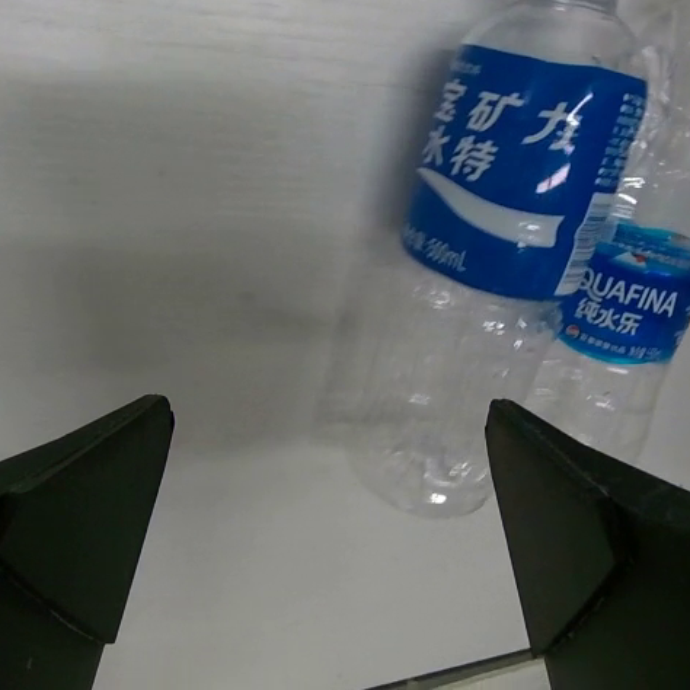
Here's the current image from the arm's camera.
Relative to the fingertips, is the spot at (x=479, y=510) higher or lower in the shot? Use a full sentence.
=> The spot at (x=479, y=510) is lower in the shot.
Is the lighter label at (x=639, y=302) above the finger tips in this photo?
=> Yes.
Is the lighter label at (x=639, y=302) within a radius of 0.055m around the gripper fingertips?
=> No
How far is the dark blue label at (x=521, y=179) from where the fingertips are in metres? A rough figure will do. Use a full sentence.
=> From the fingertips, the distance to the dark blue label at (x=521, y=179) comes to 0.09m.
